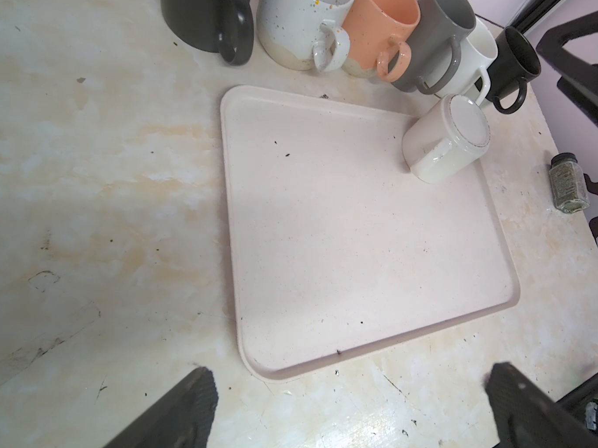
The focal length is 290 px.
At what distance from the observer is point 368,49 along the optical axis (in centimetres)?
34.6

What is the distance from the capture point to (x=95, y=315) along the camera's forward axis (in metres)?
0.235

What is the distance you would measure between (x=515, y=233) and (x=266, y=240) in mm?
398

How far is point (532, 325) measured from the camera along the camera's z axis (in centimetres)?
37.1

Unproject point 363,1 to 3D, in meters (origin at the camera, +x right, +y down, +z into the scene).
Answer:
(0.073, -0.231, 0.314)

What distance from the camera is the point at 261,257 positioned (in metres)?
0.281

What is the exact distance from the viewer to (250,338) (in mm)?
258

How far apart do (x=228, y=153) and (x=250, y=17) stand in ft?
0.381

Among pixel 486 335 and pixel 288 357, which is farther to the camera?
pixel 486 335

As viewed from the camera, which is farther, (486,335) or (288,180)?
(486,335)

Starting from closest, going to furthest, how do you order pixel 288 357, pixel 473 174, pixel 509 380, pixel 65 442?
pixel 509 380 < pixel 65 442 < pixel 288 357 < pixel 473 174

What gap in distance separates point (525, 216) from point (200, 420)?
0.548 m

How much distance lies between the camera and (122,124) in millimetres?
281

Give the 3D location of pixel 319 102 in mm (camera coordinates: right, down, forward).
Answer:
(28, -137, 351)

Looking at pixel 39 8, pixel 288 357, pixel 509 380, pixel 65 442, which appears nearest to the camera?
pixel 509 380

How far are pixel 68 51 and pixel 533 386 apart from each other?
379 mm

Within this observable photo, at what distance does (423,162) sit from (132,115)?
301 mm

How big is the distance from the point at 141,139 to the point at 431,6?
0.345 metres

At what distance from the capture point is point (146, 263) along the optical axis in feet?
0.834

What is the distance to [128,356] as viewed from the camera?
0.765 feet

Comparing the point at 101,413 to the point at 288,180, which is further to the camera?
the point at 288,180

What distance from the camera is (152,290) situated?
250 mm

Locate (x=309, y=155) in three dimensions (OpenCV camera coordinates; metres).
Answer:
(0.016, -0.072, 0.333)
